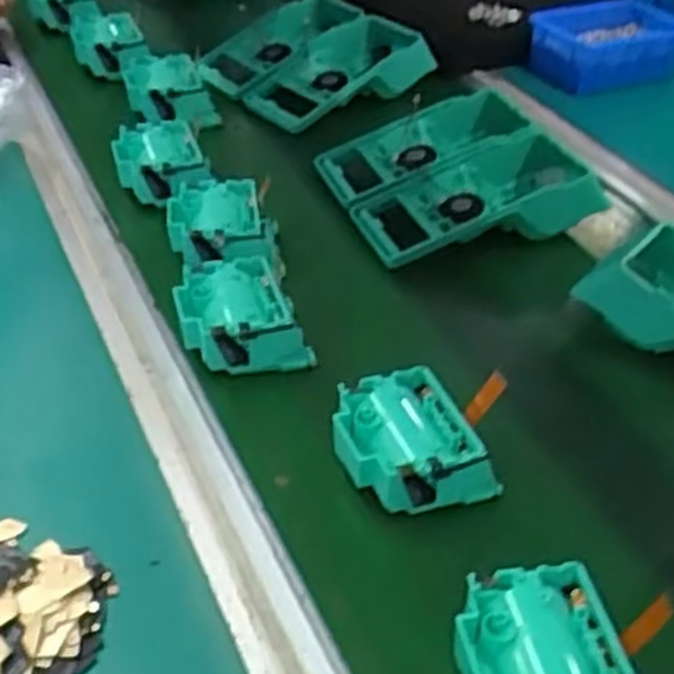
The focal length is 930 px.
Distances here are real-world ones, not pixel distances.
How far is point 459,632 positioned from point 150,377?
25.7cm

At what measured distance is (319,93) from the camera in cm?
90.4

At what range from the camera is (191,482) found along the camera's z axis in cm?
49.3

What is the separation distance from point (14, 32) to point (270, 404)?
25.79 inches

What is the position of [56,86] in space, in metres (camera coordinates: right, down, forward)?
(-0.303, -0.270, 1.007)

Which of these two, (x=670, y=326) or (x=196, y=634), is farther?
(x=670, y=326)

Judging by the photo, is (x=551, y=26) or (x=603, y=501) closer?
(x=603, y=501)

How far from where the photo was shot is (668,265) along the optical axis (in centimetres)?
65.0

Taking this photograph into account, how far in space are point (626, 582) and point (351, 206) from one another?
37.5 centimetres

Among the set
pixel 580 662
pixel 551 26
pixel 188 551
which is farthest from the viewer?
pixel 551 26

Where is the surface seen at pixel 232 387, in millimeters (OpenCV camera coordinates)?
(-65, 31, 573)

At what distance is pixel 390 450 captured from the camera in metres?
0.485

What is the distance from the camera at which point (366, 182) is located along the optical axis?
2.549 feet

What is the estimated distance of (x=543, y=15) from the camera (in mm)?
1025

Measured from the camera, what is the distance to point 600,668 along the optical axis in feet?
1.263

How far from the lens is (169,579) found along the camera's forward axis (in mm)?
446

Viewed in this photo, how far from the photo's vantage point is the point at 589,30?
104.5 centimetres

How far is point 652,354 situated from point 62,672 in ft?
1.378

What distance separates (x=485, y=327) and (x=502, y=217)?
0.090m

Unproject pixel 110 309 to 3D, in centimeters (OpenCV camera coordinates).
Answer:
(-15.2, -1.9, 62.2)

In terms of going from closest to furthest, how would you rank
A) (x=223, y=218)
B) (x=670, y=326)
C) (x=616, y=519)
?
(x=616, y=519), (x=670, y=326), (x=223, y=218)

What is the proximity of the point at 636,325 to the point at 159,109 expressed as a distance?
46.1cm

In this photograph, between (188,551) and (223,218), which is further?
(223,218)
